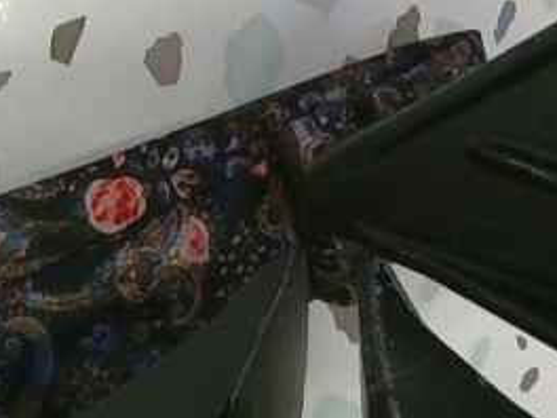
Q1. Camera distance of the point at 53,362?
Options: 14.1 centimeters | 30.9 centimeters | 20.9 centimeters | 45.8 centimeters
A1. 14.1 centimeters

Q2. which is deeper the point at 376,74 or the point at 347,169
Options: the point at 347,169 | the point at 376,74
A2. the point at 376,74

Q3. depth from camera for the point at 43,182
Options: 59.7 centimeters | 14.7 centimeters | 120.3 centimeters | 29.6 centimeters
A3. 14.7 centimeters

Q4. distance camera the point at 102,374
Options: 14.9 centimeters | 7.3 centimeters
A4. 14.9 centimeters

